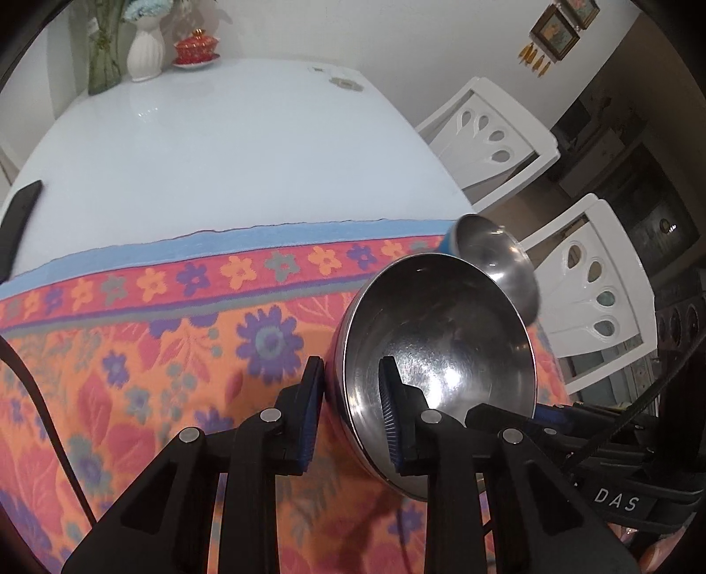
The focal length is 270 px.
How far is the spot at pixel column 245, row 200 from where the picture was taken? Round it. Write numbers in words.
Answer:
Ten inches
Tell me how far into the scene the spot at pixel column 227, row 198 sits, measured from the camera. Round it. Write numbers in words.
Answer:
Ten inches
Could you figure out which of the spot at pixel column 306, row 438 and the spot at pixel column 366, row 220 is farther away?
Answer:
The spot at pixel column 366, row 220
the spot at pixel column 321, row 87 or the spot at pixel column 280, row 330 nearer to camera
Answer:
The spot at pixel column 280, row 330
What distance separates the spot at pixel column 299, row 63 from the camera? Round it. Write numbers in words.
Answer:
Twenty inches
